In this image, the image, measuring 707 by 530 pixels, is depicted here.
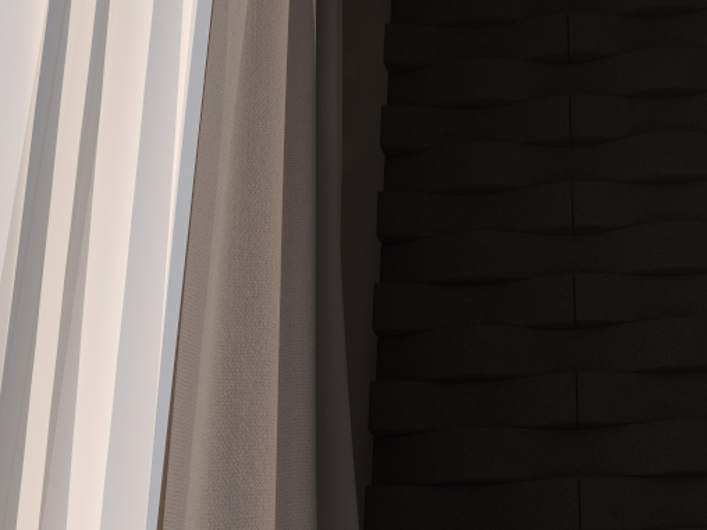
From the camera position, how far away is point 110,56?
1.22 meters

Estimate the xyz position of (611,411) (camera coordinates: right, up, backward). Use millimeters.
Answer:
(480, -276, -2261)

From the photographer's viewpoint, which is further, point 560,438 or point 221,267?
point 560,438

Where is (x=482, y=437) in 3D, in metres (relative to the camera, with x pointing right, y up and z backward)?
(0.24, -0.32, -2.29)

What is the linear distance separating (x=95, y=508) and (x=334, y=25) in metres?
1.42

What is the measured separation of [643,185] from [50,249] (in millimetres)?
1635

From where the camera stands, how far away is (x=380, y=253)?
258 centimetres

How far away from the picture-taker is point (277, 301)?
1670 mm

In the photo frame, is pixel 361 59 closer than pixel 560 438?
No

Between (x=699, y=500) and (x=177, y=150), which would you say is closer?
(x=177, y=150)

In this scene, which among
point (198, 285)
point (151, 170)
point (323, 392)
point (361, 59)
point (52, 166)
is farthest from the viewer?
point (361, 59)

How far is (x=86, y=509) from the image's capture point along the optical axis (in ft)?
3.72

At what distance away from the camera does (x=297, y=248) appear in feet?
5.79

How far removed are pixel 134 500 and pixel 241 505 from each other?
0.78 feet

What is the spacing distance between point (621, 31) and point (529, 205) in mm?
446

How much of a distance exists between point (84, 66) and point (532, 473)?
1.43 meters

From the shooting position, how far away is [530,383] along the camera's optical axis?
2326 mm

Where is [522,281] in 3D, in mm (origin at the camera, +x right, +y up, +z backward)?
(332, -34, -2407)

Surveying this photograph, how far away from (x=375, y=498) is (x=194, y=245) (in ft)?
3.11

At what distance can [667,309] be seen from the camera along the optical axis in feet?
7.64

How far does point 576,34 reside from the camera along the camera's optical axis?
8.37ft

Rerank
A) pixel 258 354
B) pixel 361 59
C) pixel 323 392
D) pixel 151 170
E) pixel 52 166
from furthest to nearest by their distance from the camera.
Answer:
pixel 361 59 → pixel 323 392 → pixel 258 354 → pixel 151 170 → pixel 52 166

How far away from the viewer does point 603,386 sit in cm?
228
